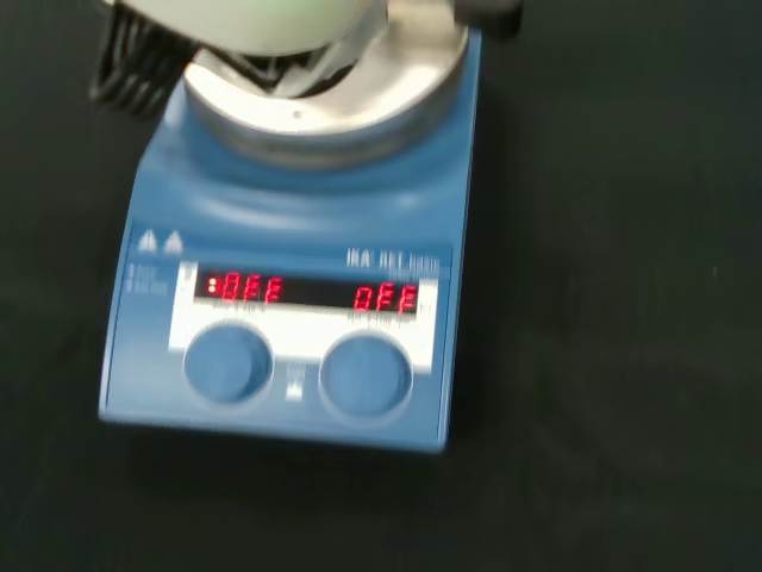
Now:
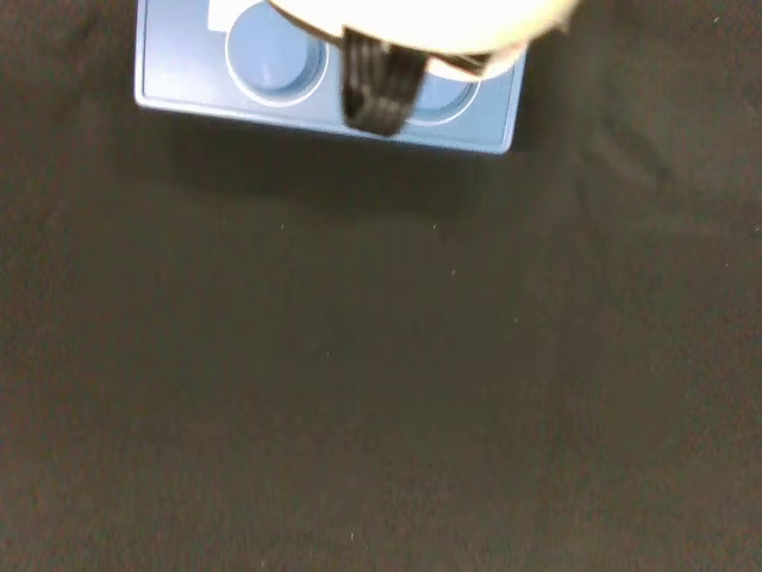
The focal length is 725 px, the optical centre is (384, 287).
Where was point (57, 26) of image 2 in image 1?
[42, 349]
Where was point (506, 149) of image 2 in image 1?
[442, 446]
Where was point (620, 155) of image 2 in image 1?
[560, 448]
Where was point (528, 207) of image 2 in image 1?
[473, 504]
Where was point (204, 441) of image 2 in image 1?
out of view
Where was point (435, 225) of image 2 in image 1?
[381, 526]
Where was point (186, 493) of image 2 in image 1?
out of view
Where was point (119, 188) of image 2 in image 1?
[78, 500]
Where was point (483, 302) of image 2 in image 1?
out of view
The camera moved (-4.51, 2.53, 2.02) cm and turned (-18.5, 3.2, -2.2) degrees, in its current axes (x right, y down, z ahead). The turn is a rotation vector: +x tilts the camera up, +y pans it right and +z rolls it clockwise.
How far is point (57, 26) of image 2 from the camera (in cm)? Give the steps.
Match in image 1: (42, 349)
Lens distortion: small
Without the rotation = (42, 349) rotated by (18.5, -3.2, 2.2) degrees = (-17, 95)
Shift in x = -17 − 57 = -74 px
Pixels from centre = -17 − 384 = -401 px
Depth = (focal length × move right − pixels from centre × move ahead) / shift = (725 × (-4.51) − (-401) × 2.02) / (-74) = (-3269.75 − (-810.02)) / (-74) = -2459.73 / (-74) = 33.2 cm
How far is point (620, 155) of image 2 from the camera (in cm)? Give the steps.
Match in image 1: (560, 448)
Lens distortion: small
Without the rotation = (560, 448) rotated by (18.5, -3.2, 2.2) degrees = (513, 216)
Shift in x = 513 − 620 = -107 px
Pixels from centre = 513 − 384 = 129 px
Depth = (focal length × move right − pixels from centre × move ahead) / shift = (725 × (-4.51) − 129 × 2.02) / (-107) = (-3269.75 − 260.58) / (-107) = -3530.33 / (-107) = 33.0 cm
